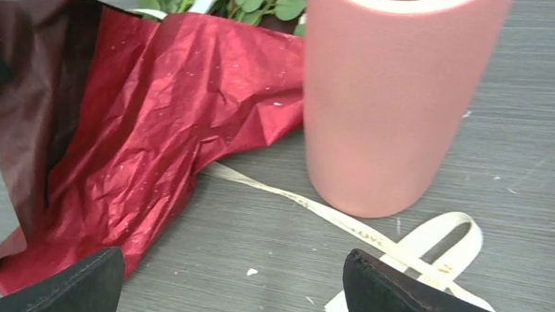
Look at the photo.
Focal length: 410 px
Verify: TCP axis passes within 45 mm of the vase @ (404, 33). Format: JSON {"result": false}
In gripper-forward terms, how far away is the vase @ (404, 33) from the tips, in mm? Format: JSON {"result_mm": 78}
